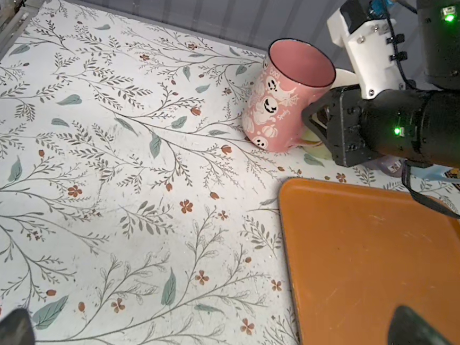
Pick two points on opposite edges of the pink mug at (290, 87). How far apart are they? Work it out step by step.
Actual size ≈ 14.1 cm
Edges: (263, 148), (310, 44)
Apparent size = √((310 − 263)² + (148 − 44)²) = 114 px
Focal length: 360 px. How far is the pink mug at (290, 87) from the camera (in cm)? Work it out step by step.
Distance from the camera = focal length × actual size / apparent size = 360 × 14.1 / 114 = 44.5 cm
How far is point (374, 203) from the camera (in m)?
0.494
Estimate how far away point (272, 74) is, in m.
0.415
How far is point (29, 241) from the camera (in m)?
0.358
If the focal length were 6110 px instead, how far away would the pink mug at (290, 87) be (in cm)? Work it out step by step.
Distance from the camera = focal length × actual size / apparent size = 6110 × 14.1 / 114 = 755.7 cm
